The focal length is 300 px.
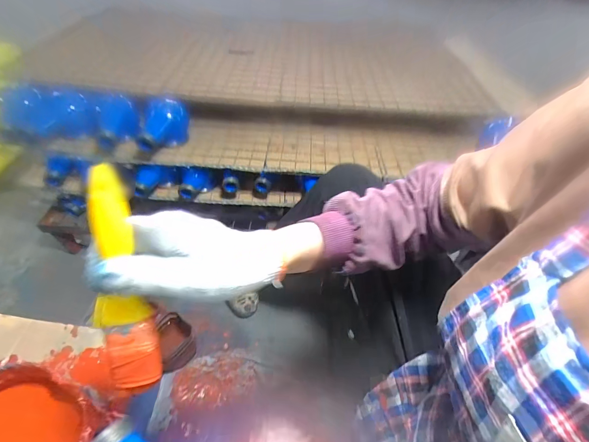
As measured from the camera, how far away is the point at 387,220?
31.8 cm

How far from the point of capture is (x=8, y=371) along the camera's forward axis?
343 millimetres

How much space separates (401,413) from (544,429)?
0.26 m

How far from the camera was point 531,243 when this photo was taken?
0.22 metres

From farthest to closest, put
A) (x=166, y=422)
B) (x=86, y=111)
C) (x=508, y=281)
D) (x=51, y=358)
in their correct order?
(x=86, y=111) → (x=166, y=422) → (x=51, y=358) → (x=508, y=281)

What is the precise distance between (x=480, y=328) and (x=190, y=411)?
590mm

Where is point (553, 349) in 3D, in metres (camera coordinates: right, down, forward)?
(0.134, 0.066, 0.157)

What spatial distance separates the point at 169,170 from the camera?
690 millimetres

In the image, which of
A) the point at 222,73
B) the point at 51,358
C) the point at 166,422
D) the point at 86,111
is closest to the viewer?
the point at 51,358

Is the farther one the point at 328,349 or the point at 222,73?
the point at 222,73

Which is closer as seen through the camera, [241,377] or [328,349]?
[241,377]

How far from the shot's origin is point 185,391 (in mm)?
620

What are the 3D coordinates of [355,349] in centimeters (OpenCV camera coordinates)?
(14.2, 29.9, 70.8)

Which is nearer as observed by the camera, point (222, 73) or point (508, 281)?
point (508, 281)

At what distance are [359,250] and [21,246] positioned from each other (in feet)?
3.25

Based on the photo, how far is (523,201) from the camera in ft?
0.77

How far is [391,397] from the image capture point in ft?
1.26

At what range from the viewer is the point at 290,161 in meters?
0.69

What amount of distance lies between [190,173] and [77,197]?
0.29 meters

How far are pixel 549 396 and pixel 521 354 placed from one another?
23 mm

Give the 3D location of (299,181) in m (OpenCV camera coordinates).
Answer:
(0.010, -0.091, 0.701)

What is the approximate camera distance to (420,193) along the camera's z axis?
328mm

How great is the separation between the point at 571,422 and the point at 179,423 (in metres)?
0.64
